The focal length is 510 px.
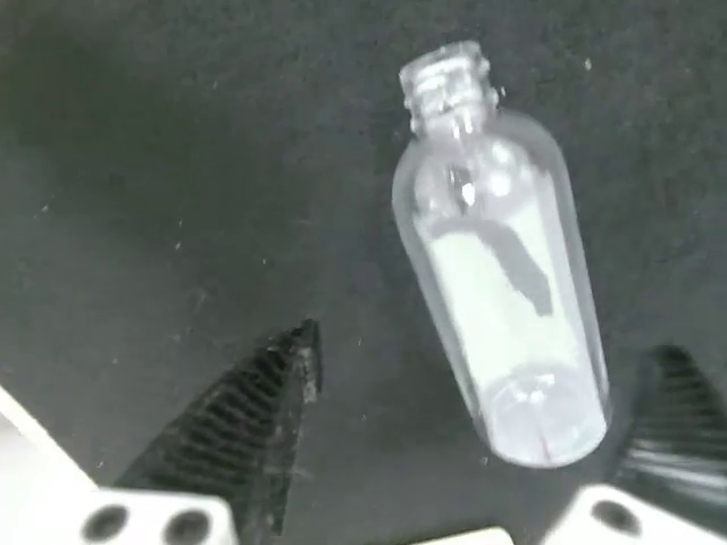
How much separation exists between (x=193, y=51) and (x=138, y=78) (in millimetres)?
16

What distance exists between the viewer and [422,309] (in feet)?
0.566

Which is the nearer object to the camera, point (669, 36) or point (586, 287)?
point (669, 36)

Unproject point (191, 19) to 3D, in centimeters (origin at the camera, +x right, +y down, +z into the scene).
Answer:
(-4.0, -5.9, 12.4)

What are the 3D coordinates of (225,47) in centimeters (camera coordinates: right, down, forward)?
(-3.3, -5.4, 12.7)

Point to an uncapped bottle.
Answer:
[499, 274]

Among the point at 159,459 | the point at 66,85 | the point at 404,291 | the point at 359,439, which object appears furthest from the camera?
the point at 359,439

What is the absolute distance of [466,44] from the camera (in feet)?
0.432

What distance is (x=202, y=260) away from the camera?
157 mm

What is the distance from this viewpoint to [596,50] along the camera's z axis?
13.5 centimetres

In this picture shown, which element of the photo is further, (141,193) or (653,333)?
(653,333)

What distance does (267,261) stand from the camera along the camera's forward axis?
15.9 centimetres

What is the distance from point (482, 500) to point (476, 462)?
26 mm

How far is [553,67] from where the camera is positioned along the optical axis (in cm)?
13.6

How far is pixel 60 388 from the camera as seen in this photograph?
0.177 metres

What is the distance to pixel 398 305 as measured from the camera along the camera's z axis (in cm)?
17.2

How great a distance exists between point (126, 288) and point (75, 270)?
15 mm
